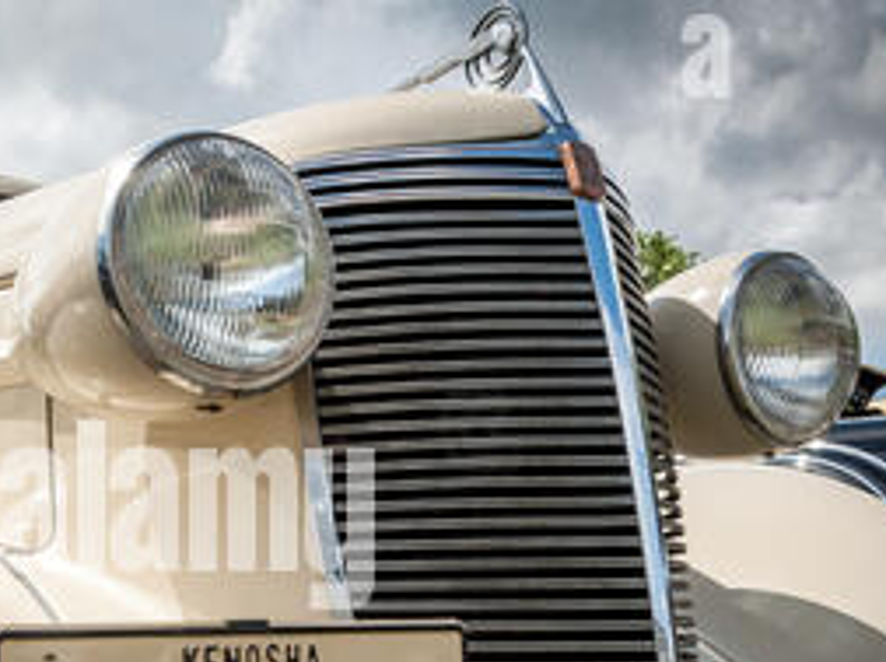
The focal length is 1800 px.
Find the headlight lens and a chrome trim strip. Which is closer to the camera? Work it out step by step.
Headlight lens: pixel (218, 264), depth ~ 124.3 cm
Chrome trim strip: pixel (646, 509), depth ~ 140.2 cm
Compare the depths: 124.3 < 140.2
Closer: headlight lens
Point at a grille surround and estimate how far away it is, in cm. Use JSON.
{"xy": [530, 548], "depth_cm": 137.3}
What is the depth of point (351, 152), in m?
1.439
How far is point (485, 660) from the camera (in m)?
1.370
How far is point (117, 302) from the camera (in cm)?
123.6
